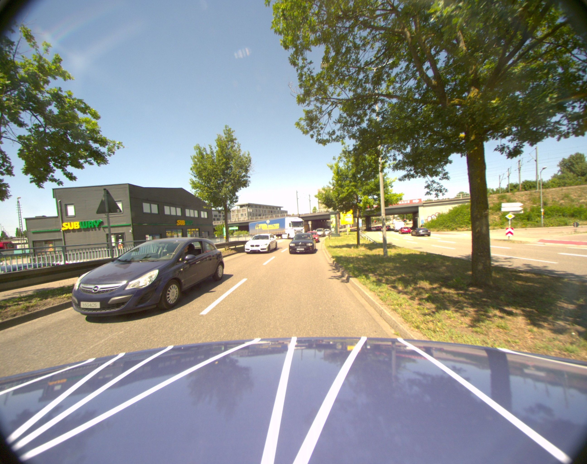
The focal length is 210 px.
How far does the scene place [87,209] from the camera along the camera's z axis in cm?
1992

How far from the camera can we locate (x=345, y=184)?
13117 millimetres

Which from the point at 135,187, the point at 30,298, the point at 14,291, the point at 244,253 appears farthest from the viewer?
the point at 135,187

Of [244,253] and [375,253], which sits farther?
[244,253]

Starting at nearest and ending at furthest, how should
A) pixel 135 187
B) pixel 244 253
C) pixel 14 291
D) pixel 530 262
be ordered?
pixel 14 291 → pixel 530 262 → pixel 244 253 → pixel 135 187

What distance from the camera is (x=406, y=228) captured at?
41.1 m

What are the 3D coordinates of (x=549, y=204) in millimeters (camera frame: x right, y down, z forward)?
(43843, -5102, 35492)

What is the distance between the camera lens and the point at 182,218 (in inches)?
1112

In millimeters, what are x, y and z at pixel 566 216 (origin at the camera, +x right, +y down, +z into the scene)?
(42579, -2863, 32333)

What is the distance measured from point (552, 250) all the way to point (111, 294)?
21122 mm

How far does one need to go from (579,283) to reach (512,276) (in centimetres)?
152

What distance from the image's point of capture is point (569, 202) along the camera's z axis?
34646 mm

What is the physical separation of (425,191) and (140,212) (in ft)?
80.7

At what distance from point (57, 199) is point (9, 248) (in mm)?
37874

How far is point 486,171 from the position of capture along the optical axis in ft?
13.9

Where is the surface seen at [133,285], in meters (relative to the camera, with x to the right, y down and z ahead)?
(-2.97, 0.95, 3.79)

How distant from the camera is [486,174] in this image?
13.8 feet

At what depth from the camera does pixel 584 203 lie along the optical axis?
33421mm

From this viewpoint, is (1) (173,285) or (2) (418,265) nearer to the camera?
(1) (173,285)

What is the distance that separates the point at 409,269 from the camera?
7.70 metres

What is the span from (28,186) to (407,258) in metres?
13.2

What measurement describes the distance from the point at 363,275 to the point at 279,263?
5.31m

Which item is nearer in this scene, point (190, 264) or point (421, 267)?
point (190, 264)
